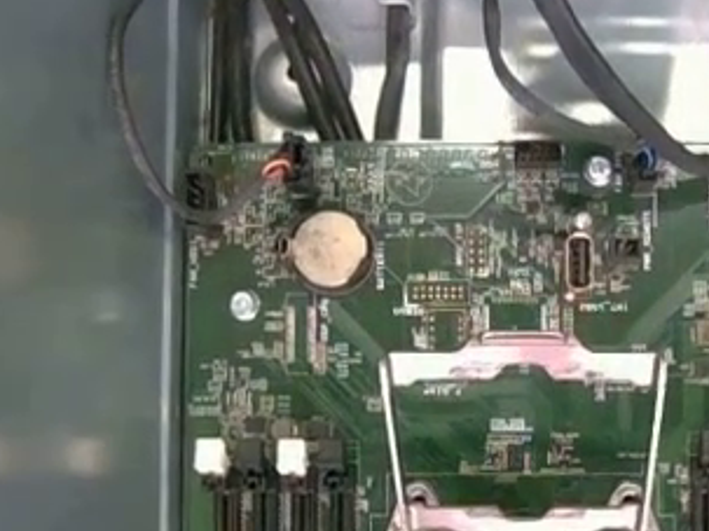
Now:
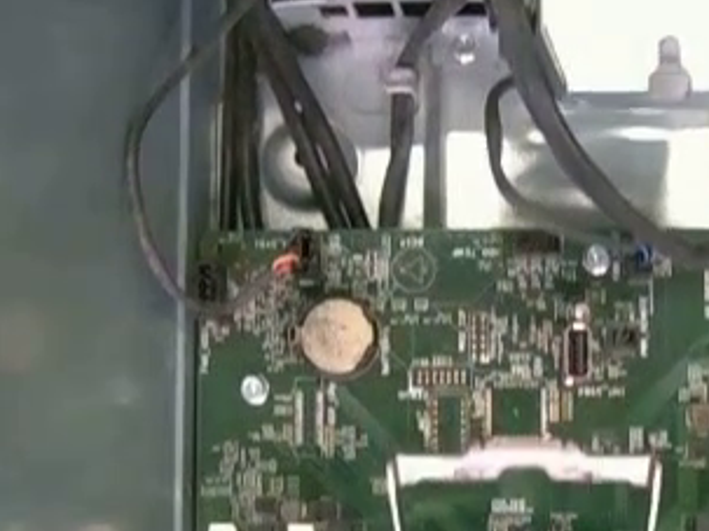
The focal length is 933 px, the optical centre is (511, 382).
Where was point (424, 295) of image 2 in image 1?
[420, 208]
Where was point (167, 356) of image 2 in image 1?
[154, 271]
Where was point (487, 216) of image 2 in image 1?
[486, 130]
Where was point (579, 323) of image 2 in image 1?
[580, 233]
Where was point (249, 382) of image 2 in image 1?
[239, 298]
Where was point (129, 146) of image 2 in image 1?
[114, 37]
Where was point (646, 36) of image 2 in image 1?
out of view
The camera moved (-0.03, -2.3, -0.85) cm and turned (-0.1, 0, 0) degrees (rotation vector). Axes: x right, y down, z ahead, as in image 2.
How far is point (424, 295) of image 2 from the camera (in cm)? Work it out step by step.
In image 1: (420, 208)
Lens distortion: small
Corrected for the turn = (420, 208) rotated by (0.1, 0, 0) degrees = (420, 206)
Shift in y = 206 − 295 = -89 px
Pixels from centre = 206 − 382 = -176 px
Depth = (focal length × move down − pixels from centre × move ahead) / shift = (933 × (-2.3) − (-176) × (-0.85)) / (-89) = (-2145.9 − 149.6) / (-89) = -2295.5 / (-89) = 25.8 cm
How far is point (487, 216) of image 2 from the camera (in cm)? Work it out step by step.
In image 1: (486, 130)
Lens distortion: small
Corrected for the turn = (486, 130) rotated by (0.1, 0, 0) degrees = (486, 128)
Shift in y = 128 − 216 = -88 px
Pixels from centre = 128 − 382 = -254 px
Depth = (focal length × move down − pixels from centre × move ahead) / shift = (933 × (-2.3) − (-254) × (-0.85)) / (-88) = (-2145.9 − 215.9) / (-88) = -2361.8 / (-88) = 26.8 cm
